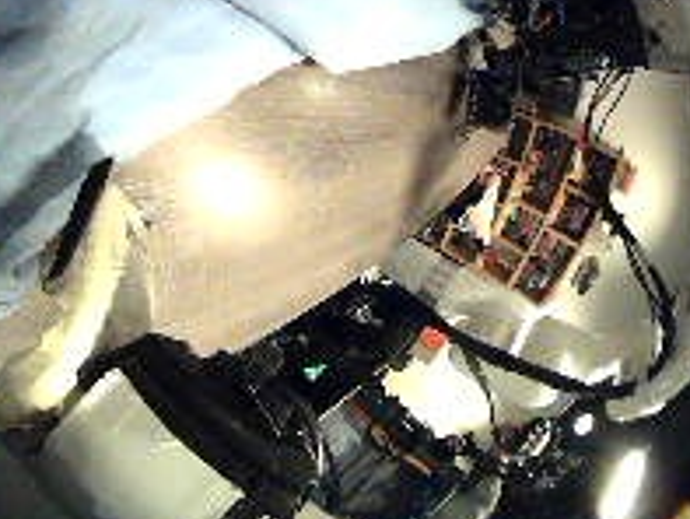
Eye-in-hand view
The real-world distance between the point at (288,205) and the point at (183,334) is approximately 4.9 in.
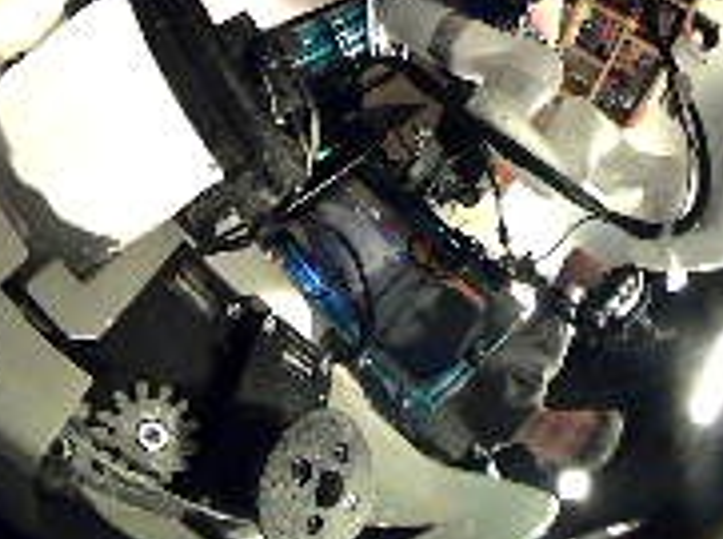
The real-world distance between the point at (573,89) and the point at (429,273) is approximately 90.3 in.
